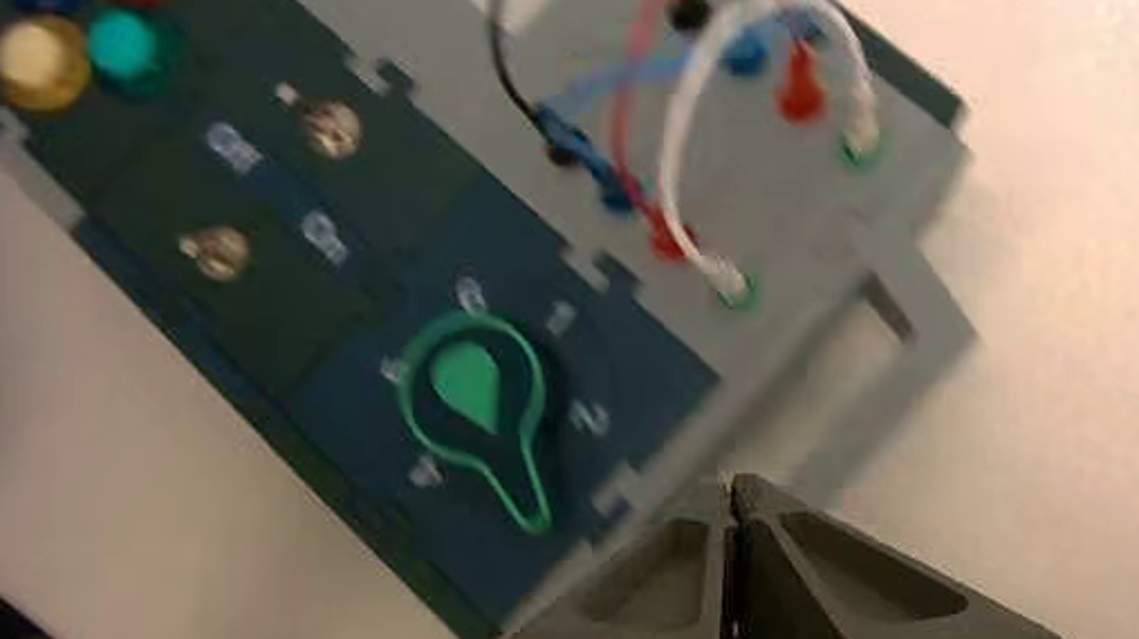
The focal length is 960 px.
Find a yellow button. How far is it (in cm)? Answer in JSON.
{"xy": [36, 48], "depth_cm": 31.1}
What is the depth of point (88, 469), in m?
0.391
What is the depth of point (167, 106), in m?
0.311
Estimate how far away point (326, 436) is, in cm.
29.3
